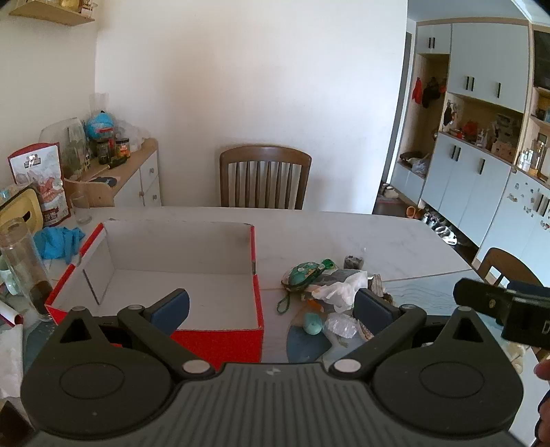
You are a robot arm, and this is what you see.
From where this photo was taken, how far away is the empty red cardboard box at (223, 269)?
45.4 cm.

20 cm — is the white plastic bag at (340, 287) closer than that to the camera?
No.

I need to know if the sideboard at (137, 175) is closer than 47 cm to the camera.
No.

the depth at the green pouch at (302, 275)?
That's 41.1 cm.

